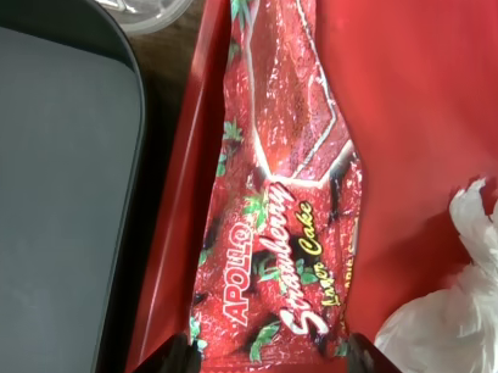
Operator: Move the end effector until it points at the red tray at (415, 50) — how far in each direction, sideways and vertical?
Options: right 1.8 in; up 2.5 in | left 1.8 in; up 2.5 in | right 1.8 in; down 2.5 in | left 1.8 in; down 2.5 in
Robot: right 1.8 in; up 2.5 in
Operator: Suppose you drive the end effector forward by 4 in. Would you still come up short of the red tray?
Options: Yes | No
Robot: No
